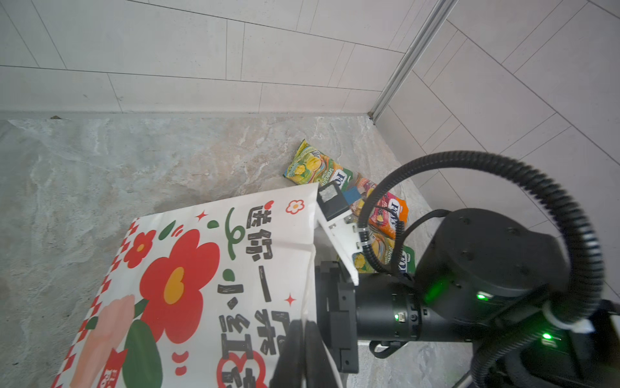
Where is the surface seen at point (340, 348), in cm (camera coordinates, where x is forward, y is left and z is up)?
(16.8, -3.1, -10.4)

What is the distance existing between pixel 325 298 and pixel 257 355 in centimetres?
7.5

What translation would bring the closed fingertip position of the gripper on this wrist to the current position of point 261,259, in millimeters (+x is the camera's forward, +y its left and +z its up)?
(57, 27, 15)

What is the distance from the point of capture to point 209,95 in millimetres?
551

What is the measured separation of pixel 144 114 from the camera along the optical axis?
0.50m

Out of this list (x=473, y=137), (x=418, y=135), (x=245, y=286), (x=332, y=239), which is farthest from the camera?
(x=418, y=135)

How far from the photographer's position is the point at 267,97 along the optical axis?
0.62 meters

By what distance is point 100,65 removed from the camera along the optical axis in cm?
42.3

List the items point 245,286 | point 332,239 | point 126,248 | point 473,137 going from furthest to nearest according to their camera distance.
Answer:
1. point 473,137
2. point 126,248
3. point 332,239
4. point 245,286

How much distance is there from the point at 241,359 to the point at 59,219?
0.42 metres

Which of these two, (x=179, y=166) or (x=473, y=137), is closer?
(x=179, y=166)

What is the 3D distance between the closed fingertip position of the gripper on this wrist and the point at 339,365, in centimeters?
10.0

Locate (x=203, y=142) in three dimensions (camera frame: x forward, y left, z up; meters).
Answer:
(0.506, 0.229, 0.137)

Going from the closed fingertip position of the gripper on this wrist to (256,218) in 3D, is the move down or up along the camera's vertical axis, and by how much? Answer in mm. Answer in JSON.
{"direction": "up", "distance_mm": 41}

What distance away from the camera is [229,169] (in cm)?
49.1

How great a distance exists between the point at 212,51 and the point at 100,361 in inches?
20.95

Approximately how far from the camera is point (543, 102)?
460 mm

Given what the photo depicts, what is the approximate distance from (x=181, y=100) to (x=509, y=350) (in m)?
0.67

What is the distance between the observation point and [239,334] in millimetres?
132

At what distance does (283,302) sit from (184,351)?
0.07 m

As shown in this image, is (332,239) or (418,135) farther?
(418,135)

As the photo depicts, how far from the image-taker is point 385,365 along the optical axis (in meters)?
0.39

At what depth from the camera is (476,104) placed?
0.56m

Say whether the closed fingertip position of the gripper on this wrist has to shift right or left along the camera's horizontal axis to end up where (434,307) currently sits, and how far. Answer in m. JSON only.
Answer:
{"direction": "right", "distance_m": 0.106}

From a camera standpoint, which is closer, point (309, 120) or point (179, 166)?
point (179, 166)

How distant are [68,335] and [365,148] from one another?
2.398ft

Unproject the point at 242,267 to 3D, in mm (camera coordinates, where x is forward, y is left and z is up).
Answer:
(153, 41, -42)
